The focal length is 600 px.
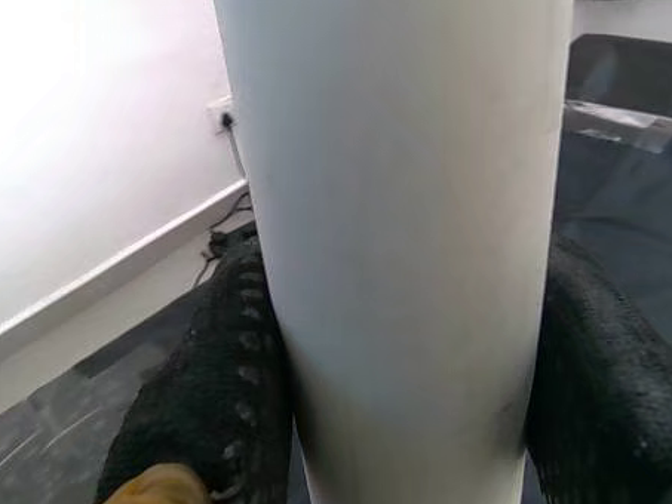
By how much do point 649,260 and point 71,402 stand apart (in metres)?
0.285

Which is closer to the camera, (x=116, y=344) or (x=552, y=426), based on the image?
(x=552, y=426)

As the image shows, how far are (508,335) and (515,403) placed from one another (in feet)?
0.038

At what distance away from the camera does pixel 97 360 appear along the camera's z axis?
0.299 meters

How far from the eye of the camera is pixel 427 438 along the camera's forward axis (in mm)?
69

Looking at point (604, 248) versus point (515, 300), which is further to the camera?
point (604, 248)

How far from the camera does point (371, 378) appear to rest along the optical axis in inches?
2.56

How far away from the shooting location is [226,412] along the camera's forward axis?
2.38 inches

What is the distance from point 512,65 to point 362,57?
0.014m

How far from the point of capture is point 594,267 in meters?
0.075

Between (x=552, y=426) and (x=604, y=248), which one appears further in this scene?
(x=604, y=248)

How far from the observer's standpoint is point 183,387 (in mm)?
62

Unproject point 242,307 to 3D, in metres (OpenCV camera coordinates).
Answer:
(-0.011, 0.007, 0.072)

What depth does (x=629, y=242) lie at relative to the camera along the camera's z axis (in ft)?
1.026

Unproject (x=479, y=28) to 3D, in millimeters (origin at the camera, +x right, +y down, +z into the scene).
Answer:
(13, -19, 51)

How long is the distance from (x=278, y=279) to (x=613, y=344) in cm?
3.6

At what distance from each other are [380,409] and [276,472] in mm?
13

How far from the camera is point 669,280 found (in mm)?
283

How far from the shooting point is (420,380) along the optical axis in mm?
64

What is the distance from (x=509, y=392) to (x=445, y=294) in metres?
0.018

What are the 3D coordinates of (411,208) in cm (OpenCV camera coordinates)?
(0.7, -0.4, 5.6)
